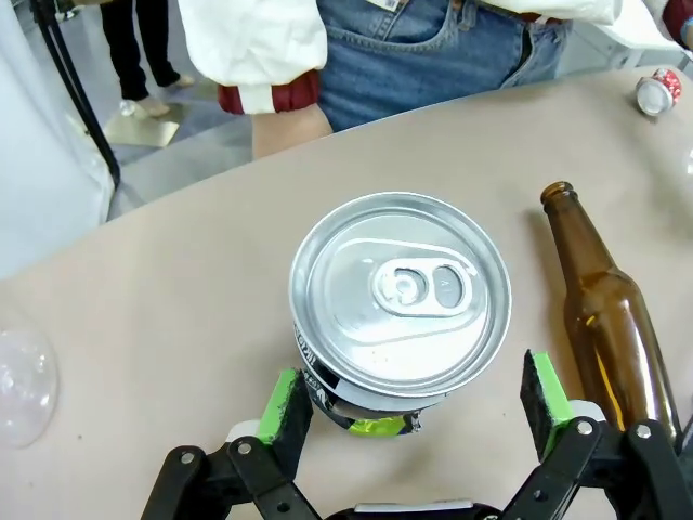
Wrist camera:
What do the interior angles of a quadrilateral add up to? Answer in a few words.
360 degrees
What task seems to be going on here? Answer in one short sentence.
A gripper seems to be about to pick up an item from the table.
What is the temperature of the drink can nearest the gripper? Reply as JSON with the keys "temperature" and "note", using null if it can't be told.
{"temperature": null, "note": "The photo can't show how warm or cold the can is."}
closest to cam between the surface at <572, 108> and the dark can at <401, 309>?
The dark can at <401, 309>.
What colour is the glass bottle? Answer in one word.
Brown
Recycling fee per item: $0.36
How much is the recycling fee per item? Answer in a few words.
$0.36 per item
